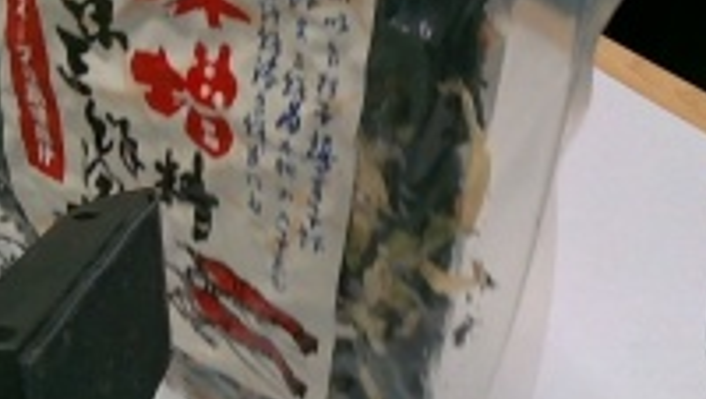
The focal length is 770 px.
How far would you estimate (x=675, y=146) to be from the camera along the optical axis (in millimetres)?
450

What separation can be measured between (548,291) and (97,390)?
11.45 inches

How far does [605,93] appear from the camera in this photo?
0.498 metres

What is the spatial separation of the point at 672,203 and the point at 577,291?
9.6 centimetres

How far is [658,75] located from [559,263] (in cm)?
24.4

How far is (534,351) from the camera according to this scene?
12.51 inches

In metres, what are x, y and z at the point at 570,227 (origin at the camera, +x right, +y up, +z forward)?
(0.111, -0.014, 0.388)

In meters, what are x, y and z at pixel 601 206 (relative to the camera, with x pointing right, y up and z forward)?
(0.132, -0.004, 0.403)

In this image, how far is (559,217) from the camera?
39.4cm

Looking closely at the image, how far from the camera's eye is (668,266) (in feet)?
1.207

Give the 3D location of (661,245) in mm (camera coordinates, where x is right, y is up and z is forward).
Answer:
(155, -23, 380)

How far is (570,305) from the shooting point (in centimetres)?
34.4

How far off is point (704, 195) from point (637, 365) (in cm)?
14.0

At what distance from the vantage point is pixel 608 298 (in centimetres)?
34.9

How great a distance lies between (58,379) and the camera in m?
0.070

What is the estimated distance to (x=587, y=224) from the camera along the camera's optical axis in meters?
0.392
